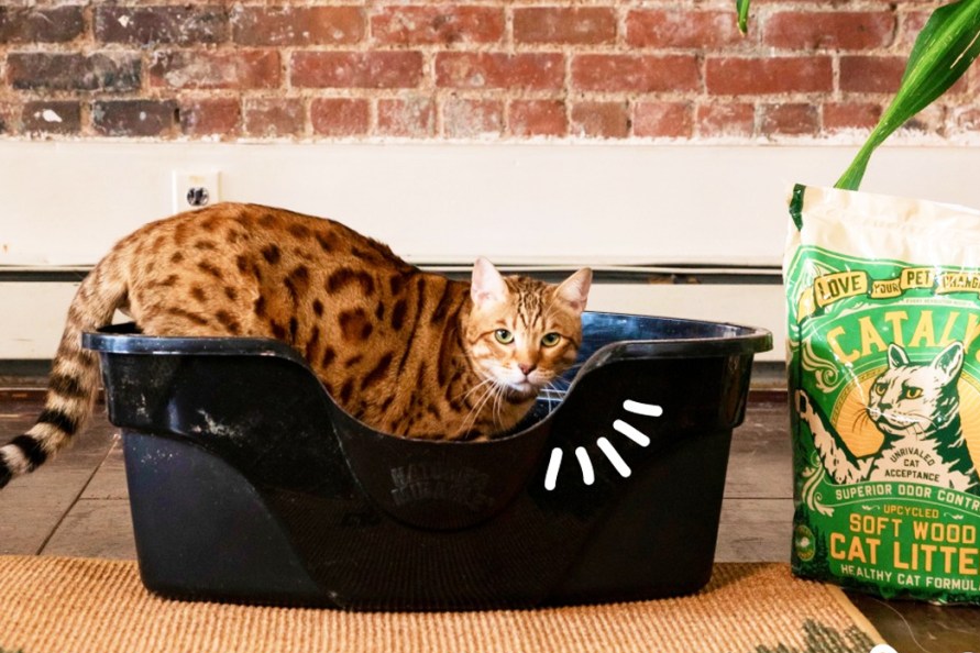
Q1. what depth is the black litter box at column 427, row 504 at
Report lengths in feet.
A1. I'd estimate 4.9 ft.

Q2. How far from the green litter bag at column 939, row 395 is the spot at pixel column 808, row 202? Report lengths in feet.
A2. About 0.7 ft apart.

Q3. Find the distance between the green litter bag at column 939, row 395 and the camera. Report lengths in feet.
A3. I'd estimate 5.2 ft.

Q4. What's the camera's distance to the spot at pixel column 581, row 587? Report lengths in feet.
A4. Roughly 5.1 ft.

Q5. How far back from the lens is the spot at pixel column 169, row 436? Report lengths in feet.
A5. It's 5.0 ft away.

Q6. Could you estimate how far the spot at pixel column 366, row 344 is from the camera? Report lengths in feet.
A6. The camera is 5.7 ft from the spot at pixel column 366, row 344.

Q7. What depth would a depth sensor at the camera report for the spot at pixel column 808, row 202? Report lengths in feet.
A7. 5.3 ft from the camera.

